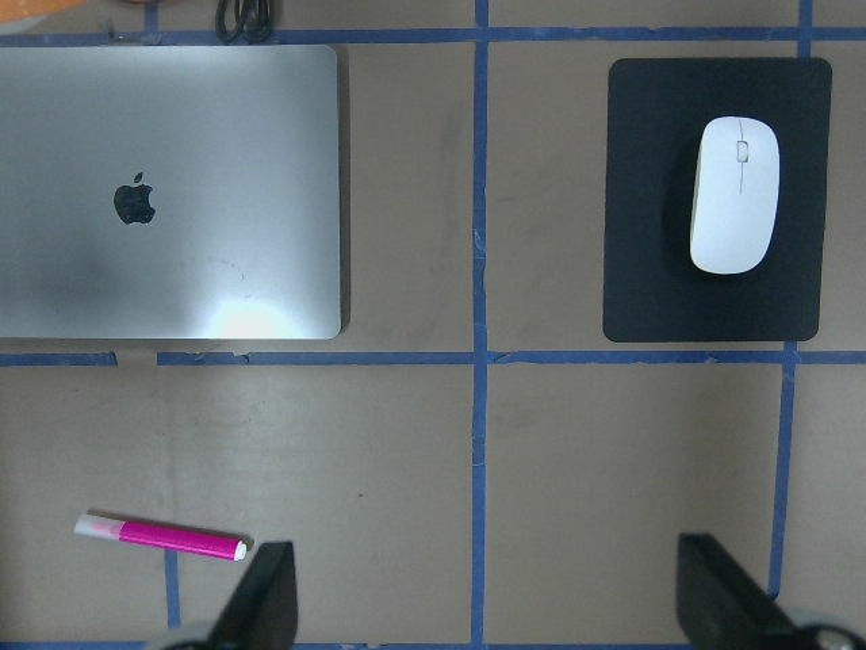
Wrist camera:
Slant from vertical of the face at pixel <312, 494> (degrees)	90
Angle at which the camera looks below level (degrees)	83
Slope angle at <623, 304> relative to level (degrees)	0
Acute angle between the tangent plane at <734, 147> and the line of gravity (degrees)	78
